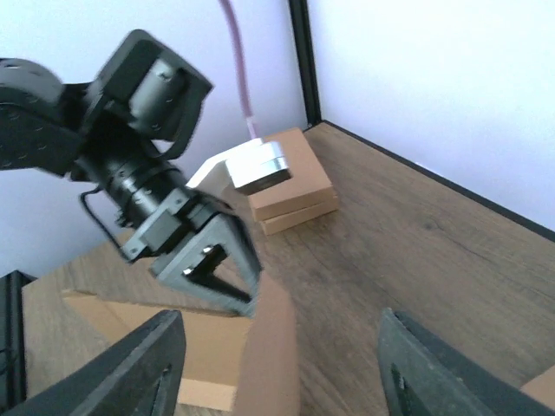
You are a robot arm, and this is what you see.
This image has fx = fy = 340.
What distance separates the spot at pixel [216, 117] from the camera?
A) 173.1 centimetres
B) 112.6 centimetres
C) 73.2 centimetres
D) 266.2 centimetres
C)
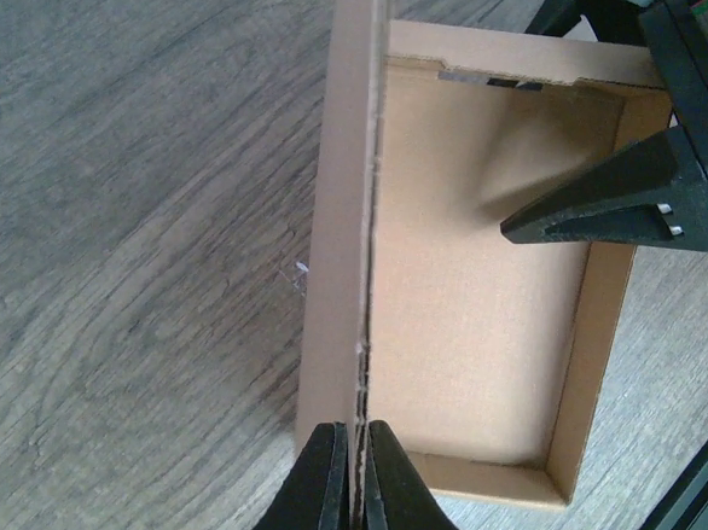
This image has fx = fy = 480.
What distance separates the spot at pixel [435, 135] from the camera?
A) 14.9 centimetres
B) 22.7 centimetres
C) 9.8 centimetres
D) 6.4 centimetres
B)
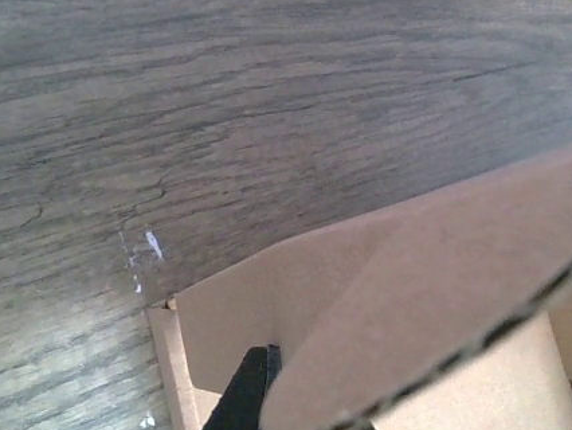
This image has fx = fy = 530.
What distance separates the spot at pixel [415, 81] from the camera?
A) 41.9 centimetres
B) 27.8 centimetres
B)
